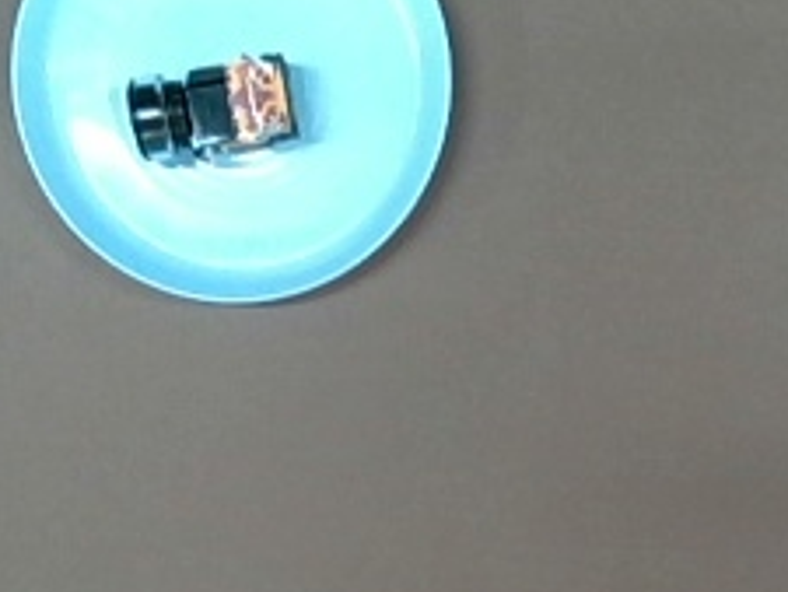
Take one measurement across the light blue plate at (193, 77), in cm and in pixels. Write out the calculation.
Real size ≈ 18.5 cm
Edge pixels: (12, 77), (450, 77)
Size in pixels = 450 - 12 = 438 px
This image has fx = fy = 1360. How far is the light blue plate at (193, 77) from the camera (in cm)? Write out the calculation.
Depth = focal length * real size / size in pixels = 1360 * 18.5 / 438 = 57.4 cm
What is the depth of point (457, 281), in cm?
60.2
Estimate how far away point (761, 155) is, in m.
0.594
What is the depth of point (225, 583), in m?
0.623
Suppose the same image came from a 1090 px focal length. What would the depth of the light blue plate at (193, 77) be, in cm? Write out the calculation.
Depth = focal length * real size / size in pixels = 1090 * 18.5 / 438 = 46.0 cm
